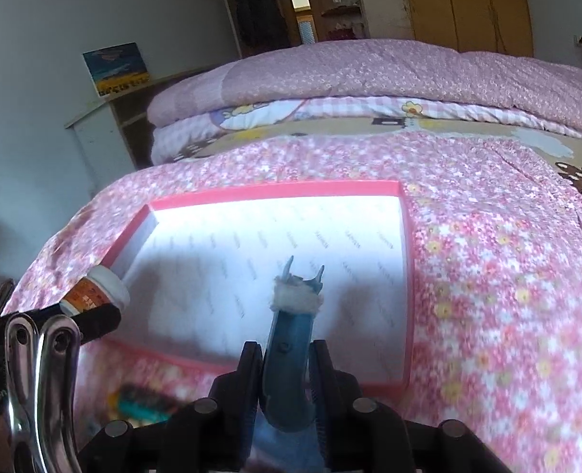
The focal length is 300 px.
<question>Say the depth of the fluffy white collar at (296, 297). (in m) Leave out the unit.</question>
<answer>0.124</answer>
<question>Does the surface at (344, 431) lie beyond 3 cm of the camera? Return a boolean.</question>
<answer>true</answer>
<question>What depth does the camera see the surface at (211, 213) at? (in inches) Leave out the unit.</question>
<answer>12.0</answer>
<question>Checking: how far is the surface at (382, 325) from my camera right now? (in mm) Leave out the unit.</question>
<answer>179</answer>
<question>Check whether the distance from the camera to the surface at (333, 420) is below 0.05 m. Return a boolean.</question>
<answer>false</answer>
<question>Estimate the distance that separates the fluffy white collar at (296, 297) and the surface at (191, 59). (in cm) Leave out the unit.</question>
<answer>274.9</answer>
